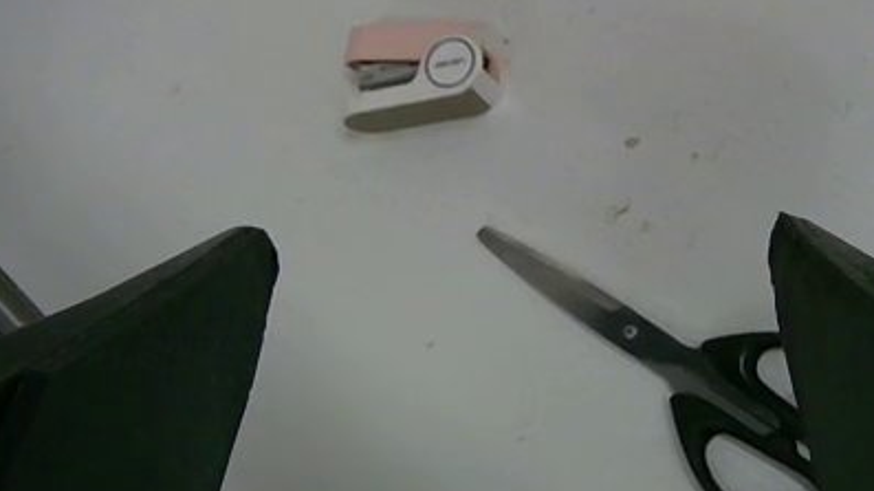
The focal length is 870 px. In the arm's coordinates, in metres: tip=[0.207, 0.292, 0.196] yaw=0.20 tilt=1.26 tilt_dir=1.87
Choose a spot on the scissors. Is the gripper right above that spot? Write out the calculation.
Scissors: at (668, 366)
Where the gripper would land: (681, 356)
Gap right in the image ≈ -0.005 m
Gap up in the image ≈ -0.003 m
Image right, in the arm's axes = (cos(yaw), sin(yaw)) = (cos(0.20), sin(0.20)) = (0.980, 0.199)
Image up, in the arm's axes = (-sin(yaw), cos(yaw)) = (-0.199, 0.980)
Move = gap right · image right + gap up · image up = -0.005 · (0.980, 0.199) + (-0.003) · (-0.199, 0.980) = (-0.004, -0.004) m
Goal = tip + move = (0.207, 0.292) + (-0.004, -0.004) = (0.203, 0.288) m
Distance to move = √((-0.004)² + (-0.004)²) = 0.006 m
Lined up (within 0.02 m)? 0.006 < 0.02, so yes
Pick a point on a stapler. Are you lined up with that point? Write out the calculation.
Stapler: at (419, 75)
Where the gripper would land: (681, 356)
Gap right in the image ≈ -0.091 m
Gap up in the image ≈ 0.107 m
Image right, in the arm's axes = (cos(yaw), sin(yaw)) = (cos(0.20), sin(0.20)) = (0.980, 0.199)
Image up, in the arm's axes = (-sin(yaw), cos(yaw)) = (-0.199, 0.980)
Move = gap right · image right + gap up · image up = -0.091 · (0.980, 0.199) + 0.107 · (-0.199, 0.980) = (-0.110, 0.087) m
Goal = tip + move = (0.207, 0.292) + (-0.110, 0.087) = (0.097, 0.379) m
Distance to move = √((-0.110)² + 0.087²) = 0.140 m
Lined up (within 0.02 m)? 0.140 ≥ 0.02, so no
